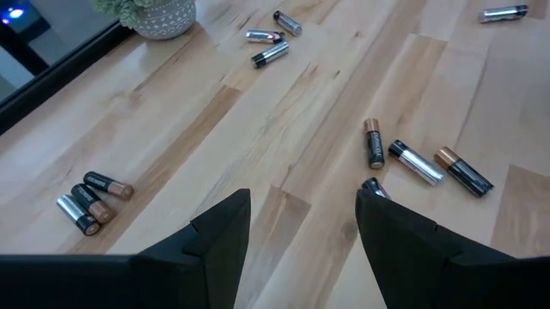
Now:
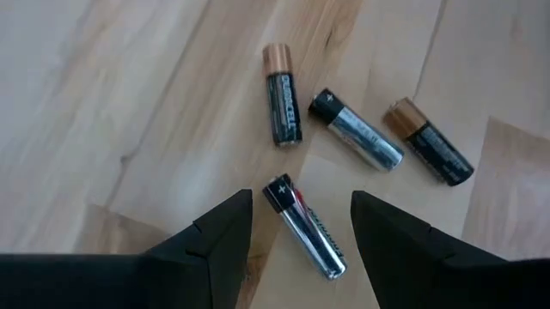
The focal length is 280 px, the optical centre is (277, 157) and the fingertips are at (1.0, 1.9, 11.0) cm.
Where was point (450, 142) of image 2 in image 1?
[475, 169]
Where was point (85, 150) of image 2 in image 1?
[272, 161]
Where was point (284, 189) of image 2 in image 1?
[373, 183]
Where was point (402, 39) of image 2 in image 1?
[445, 119]
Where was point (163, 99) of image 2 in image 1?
[311, 141]
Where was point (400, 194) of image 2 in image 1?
[446, 200]
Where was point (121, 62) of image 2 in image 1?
[293, 124]
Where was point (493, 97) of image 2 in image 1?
[511, 152]
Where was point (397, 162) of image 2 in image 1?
[439, 179]
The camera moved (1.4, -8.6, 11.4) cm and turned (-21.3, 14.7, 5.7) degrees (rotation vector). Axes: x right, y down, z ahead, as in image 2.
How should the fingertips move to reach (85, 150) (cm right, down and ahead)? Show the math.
In image 1: (272, 161)
Lens distortion: small
With the camera's turn undone = (272, 161) rotated by (21.3, -14.7, -5.7) degrees = (189, 54)
Shift in x = 189 - 85 = 104 px
Pixels from centre = 189 - 277 = -88 px
Depth = (focal length · move right - pixels from centre · move ahead) / shift = (280 · 1.4 - (-88) · 11.4) / 104 = (392 - (-1003.2)) / 104 = 1395.2 / 104 = 13.4 cm
Right of the camera = (x - centre x) · depth / focal length = (85 - 277) · 13.4 / 280 = -9.2 cm
Down from the camera = (y - centre y) · depth / focal length = (150 - 157) · 13.4 / 280 = -0.3 cm
Offset = (right, down, depth) - fingertips = (-9.2, -0.3, 13.4) - (1.0, 1.9, 11.0) = (-10.2, -2.2, 2.4) cm
Between the fingers? no
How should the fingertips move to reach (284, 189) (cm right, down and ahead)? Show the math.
In image 1: (373, 183)
Lens distortion: small
With the camera's turn undone = (373, 183) rotated by (21.3, -14.7, -5.7) degrees = (296, 72)
Shift in y = 72 - 189 = -117 px
Pixels from centre = 72 - 157 = -85 px
Depth = (focal length · move down - pixels from centre · move ahead) / shift = (280 · (-8.6) - (-85) · 11.4) / (-117) = (-2408 - (-969)) / (-117) = -1439 / (-117) = 12.3 cm
Right of the camera = (x - centre x) · depth / focal length = (284 - 277) · 12.3 / 280 = 0.3 cm
Down from the camera = (y - centre y) · depth / focal length = (189 - 157) · 12.3 / 280 = 1.4 cm
Offset = (right, down, depth) - fingertips = (0.3, 1.4, 12.3) - (1.0, 1.9, 11.0) = (-0.7, -0.5, 1.3) cm
Between the fingers? maybe
